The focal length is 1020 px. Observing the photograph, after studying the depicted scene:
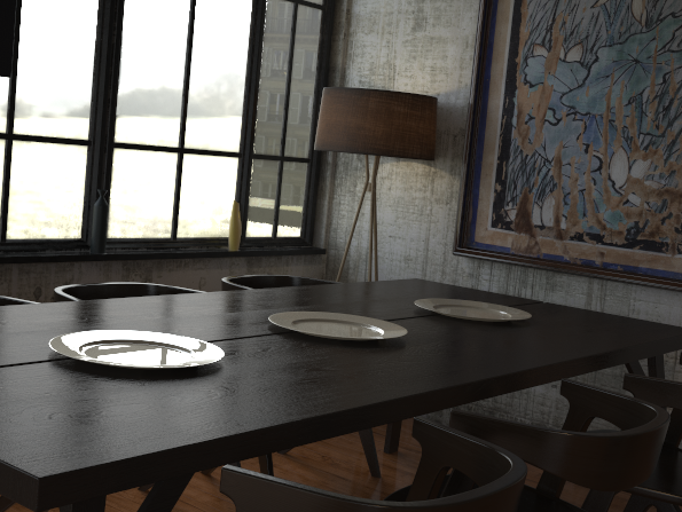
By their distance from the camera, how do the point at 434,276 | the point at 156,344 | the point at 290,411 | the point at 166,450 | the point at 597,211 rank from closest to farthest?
the point at 166,450 < the point at 290,411 < the point at 156,344 < the point at 597,211 < the point at 434,276

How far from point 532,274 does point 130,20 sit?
109 inches

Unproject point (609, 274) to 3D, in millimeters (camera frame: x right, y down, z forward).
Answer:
(1487, 101, 5711)

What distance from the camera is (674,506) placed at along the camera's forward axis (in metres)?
4.29

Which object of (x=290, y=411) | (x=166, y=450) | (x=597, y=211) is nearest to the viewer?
(x=166, y=450)

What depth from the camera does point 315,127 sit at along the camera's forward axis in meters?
6.96

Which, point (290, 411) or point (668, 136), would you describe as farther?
point (668, 136)

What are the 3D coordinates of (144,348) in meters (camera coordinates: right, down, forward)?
(-0.62, 0.29, 3.17)

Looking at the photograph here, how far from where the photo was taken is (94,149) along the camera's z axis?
5.51 m

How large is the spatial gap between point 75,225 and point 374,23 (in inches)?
100

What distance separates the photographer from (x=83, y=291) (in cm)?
442

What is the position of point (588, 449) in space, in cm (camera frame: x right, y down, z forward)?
(66, 51, 274)

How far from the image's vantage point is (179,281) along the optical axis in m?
6.03

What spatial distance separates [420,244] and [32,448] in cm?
470

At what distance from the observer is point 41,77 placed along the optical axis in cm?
519

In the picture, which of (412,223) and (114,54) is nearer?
(114,54)

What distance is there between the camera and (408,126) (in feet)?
19.7

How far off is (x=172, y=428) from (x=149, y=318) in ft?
4.62

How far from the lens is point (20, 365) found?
2.79 meters

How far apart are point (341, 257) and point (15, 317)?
3739 millimetres

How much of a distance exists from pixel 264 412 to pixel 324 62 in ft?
15.3

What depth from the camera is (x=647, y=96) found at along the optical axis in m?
5.63

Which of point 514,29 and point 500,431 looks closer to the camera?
point 500,431
